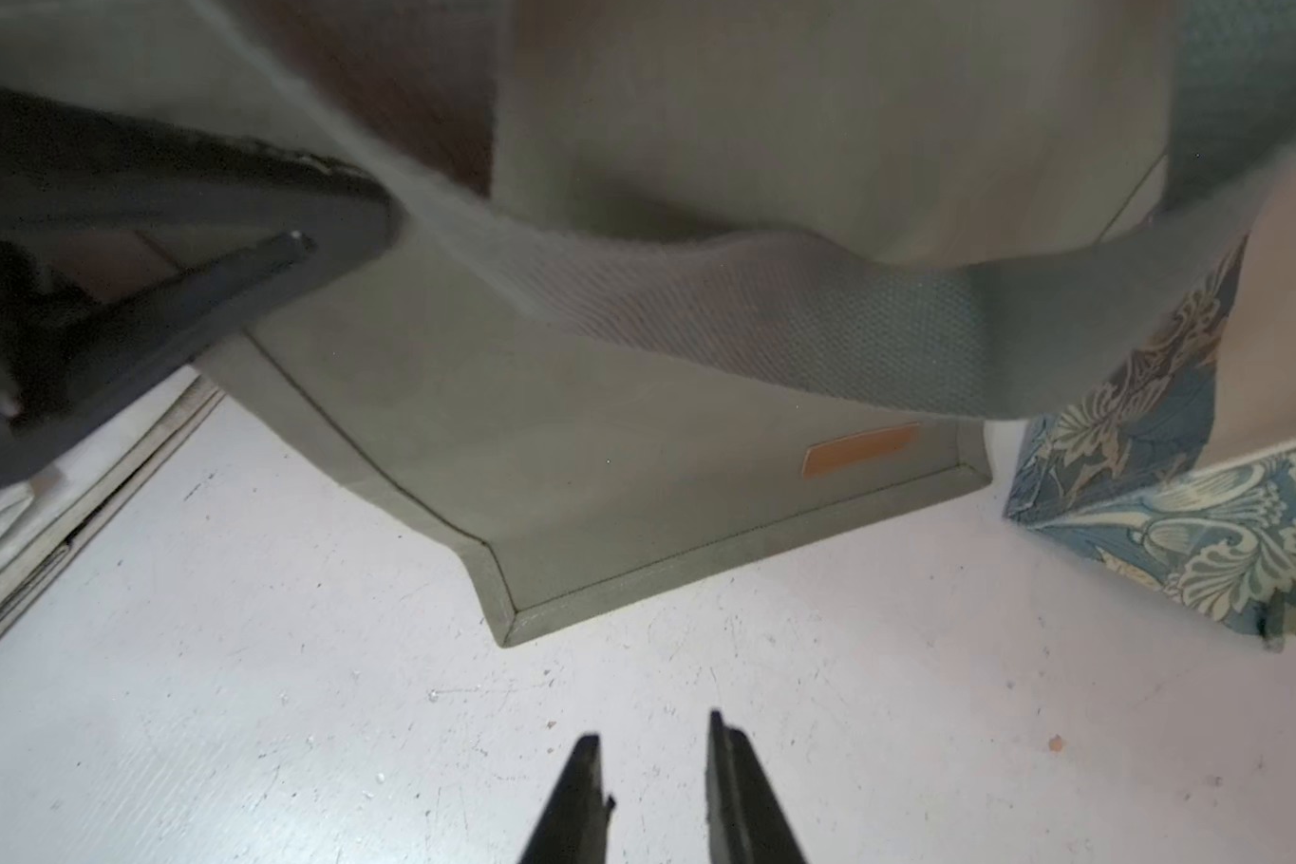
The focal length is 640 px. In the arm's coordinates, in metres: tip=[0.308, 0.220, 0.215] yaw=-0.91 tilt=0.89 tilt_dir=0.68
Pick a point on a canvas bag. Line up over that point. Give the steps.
Canvas bag: at (484, 430)
Spot straight below the gripper: (675, 734)
Error right in the picture ≈ -0.058 m
Error up in the picture ≈ 0.079 m
Picture right, in the arm's axes = (cos(yaw), sin(yaw)) = (cos(-0.91), sin(-0.91)) = (0.614, -0.790)
Picture up, in the arm's axes = (-sin(yaw), cos(yaw)) = (0.790, 0.614)
Move = error right × picture right + error up × picture up = -0.058 × (0.614, -0.790) + 0.079 × (0.790, 0.614) = (0.027, 0.094) m
Goal = tip + move = (0.308, 0.220) + (0.027, 0.094) = (0.335, 0.314) m
Distance to move = √(0.027² + 0.094²) = 0.098 m
Lined up before moving (within 0.02 m)? 0.098 ≥ 0.02, so no
